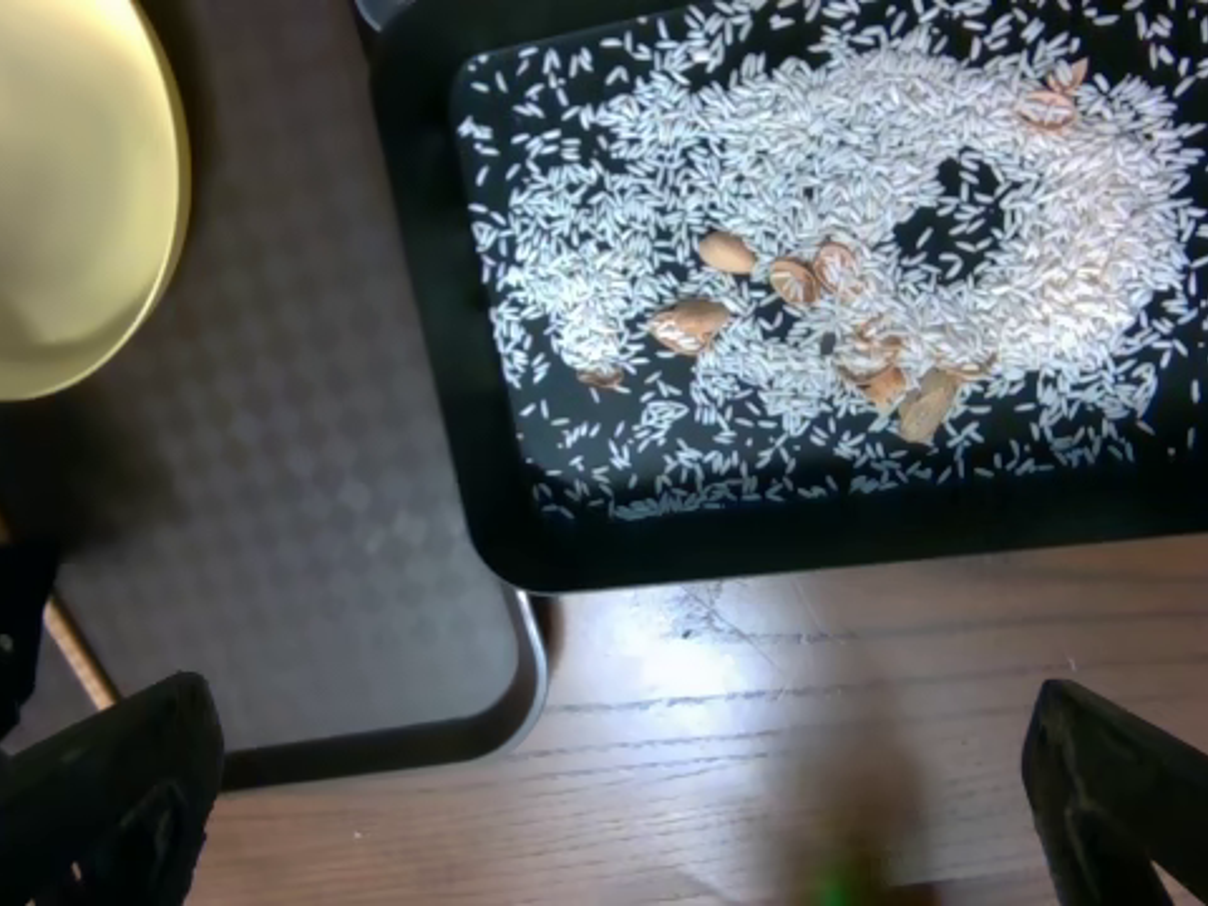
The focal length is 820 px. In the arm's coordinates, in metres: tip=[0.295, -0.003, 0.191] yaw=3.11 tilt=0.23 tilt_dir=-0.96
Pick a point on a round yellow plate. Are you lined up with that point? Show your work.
Round yellow plate: pixel (1, 137)
Spot straight below the gripper: (694, 413)
Offset right in the picture ≈ -0.259 m
Offset up in the picture ≈ 0.095 m
Picture right, in the arm's axes = (cos(yaw), sin(yaw)) = (cos(3.11), sin(3.11)) = (-1.000, 0.032)
Picture up, in the arm's axes = (-sin(yaw), cos(yaw)) = (-0.032, -1.000)
Move = offset right × picture right + offset up × picture up = -0.259 × (-1.000, 0.032) + 0.095 × (-0.032, -1.000) = (0.256, -0.103) m
New position = tip + move = (0.295, -0.003) + (0.256, -0.103) = (0.551, -0.106) m
Distance to move = √(0.256² + (-0.103)²) = 0.276 m
Lined up (within 0.02 m)? 0.276 ≥ 0.02, so no
